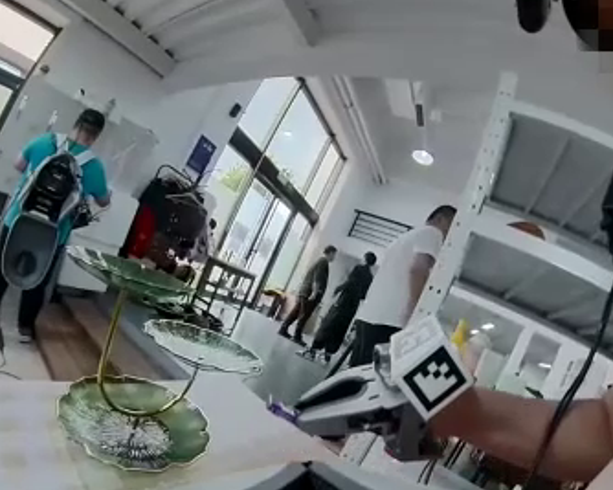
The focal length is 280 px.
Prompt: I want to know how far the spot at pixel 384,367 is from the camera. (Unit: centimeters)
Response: Around 28.0 centimeters

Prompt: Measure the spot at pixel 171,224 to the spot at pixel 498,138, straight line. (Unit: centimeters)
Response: Around 298.9 centimeters

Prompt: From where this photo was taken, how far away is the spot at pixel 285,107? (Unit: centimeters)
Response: Around 503.2 centimeters

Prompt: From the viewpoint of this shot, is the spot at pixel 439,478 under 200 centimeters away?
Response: Yes

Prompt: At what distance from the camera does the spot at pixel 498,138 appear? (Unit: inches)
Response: Around 27.8 inches

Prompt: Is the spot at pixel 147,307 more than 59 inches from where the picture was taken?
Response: Yes

